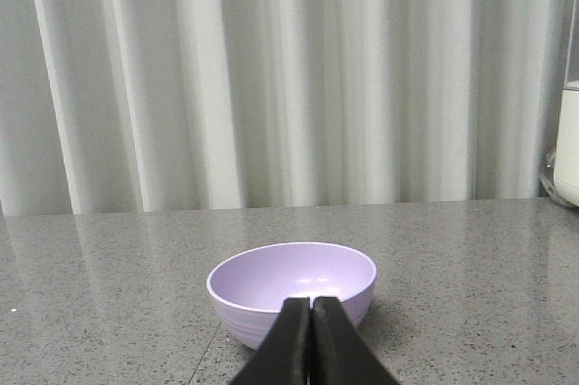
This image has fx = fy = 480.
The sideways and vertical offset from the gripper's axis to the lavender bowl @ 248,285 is 5.2 centimetres to the left and 14.0 centimetres down.
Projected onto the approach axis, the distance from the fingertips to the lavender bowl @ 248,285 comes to 26.8 centimetres.
